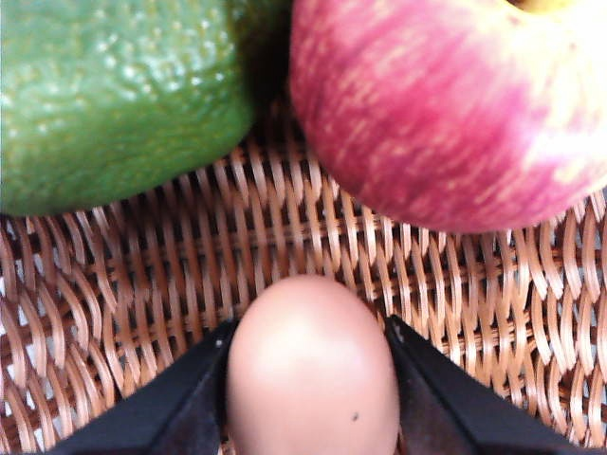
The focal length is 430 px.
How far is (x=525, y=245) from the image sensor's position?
0.124 meters

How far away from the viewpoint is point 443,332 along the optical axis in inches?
5.16

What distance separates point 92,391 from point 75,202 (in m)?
0.064

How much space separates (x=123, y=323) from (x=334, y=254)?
6.5cm

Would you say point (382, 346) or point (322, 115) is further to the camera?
point (382, 346)

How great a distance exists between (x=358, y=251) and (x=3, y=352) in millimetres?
95

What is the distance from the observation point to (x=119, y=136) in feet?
0.258

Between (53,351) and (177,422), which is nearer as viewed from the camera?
(177,422)

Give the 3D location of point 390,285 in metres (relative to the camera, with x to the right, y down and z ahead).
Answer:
(0.022, 0.017, 0.127)

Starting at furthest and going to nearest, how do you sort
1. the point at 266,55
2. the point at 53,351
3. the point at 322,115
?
the point at 53,351
the point at 266,55
the point at 322,115

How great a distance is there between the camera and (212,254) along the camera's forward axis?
0.411 ft

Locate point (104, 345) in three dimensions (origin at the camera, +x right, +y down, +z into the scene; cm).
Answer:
(-6.2, 3.5, 12.7)

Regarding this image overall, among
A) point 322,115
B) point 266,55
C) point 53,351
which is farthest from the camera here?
point 53,351

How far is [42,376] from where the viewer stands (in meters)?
0.113

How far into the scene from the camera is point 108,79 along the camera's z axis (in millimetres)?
71

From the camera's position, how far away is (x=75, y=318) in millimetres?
122

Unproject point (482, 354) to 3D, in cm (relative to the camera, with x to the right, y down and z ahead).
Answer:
(5.1, 3.9, 13.3)

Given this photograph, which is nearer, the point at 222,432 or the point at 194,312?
the point at 222,432

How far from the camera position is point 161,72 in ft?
0.243

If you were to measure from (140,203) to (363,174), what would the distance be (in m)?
0.081

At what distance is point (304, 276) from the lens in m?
0.108

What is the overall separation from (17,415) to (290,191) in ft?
0.289
